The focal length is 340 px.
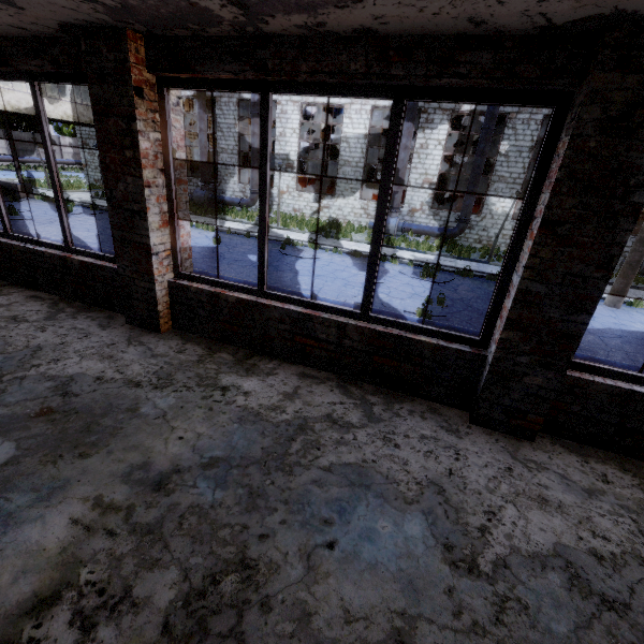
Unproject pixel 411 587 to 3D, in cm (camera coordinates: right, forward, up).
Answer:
(54, 201, -159)

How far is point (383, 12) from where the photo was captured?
2396mm

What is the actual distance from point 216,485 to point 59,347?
2.91 meters

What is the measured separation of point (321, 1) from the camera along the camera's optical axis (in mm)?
2343

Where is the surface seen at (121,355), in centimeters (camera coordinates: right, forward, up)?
(-233, 401, -40)

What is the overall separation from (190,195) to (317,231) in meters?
11.4

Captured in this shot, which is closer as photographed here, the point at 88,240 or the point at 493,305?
the point at 493,305

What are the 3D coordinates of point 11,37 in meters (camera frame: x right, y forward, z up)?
(-3.53, 4.01, 3.24)

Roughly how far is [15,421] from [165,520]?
70.0 inches

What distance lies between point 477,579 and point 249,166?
37.9m

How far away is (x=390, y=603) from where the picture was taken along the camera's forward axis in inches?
75.7

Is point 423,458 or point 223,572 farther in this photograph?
point 423,458

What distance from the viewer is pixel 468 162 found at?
55.1 metres

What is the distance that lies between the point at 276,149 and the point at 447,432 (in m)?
23.6

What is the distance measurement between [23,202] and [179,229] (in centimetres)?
2205

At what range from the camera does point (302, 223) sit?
64.7ft

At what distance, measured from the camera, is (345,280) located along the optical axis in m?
11.8

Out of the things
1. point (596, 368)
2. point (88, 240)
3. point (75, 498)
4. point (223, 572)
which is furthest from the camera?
point (88, 240)

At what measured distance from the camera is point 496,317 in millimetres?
3326

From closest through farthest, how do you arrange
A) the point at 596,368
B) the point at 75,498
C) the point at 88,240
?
the point at 75,498 → the point at 596,368 → the point at 88,240

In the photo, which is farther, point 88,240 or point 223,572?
point 88,240

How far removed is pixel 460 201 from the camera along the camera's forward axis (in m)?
22.9

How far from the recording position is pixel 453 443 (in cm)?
318
